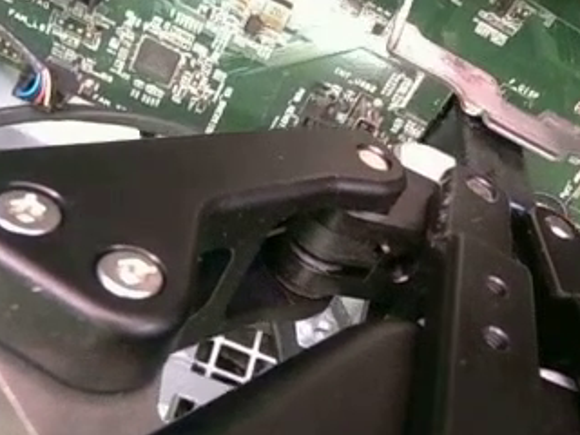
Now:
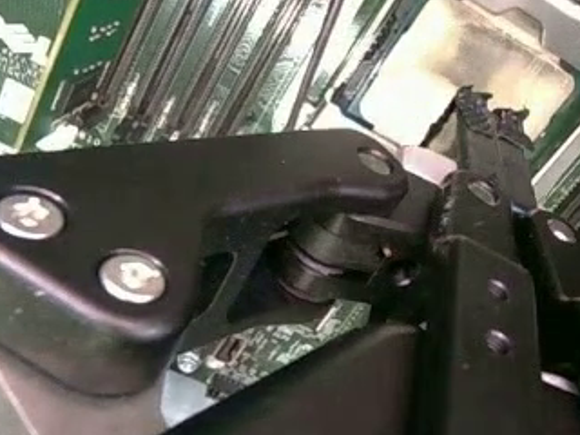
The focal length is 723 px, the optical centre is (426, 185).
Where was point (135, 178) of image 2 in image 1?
on the gripper
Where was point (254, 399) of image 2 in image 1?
on the gripper
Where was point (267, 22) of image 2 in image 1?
out of view
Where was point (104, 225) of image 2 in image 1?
on the gripper
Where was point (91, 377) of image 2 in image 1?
on the gripper
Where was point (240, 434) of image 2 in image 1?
on the gripper
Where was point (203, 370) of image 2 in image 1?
hidden
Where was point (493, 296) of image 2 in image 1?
on the gripper
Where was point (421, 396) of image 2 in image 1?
on the gripper
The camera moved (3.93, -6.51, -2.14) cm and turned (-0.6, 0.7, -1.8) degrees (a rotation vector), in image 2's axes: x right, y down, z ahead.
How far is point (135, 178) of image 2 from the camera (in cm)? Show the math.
Match in image 1: it moves with the camera, so can't triangulate
Depth ≈ 8.2 cm
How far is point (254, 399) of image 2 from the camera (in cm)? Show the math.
Match in image 1: it moves with the camera, so can't triangulate
Depth ≈ 6.8 cm
